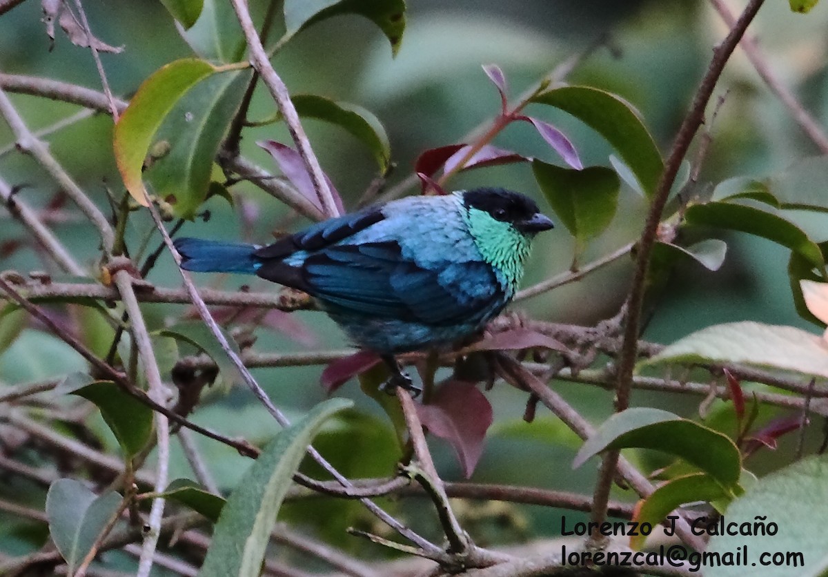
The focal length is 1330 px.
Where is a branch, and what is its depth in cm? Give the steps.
Location: (268, 402)
Endpoints: (148, 207), (433, 555)
Apparent span = √((433 − 148)² + (555 − 207)²) = 450 px
Actual span ≈ 13.0 cm
Depth = focal length × actual span / apparent span = 1330 × 13.0 / 450 = 38.4 cm
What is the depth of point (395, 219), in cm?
54.4
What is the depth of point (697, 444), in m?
0.36
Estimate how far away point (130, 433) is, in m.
0.41
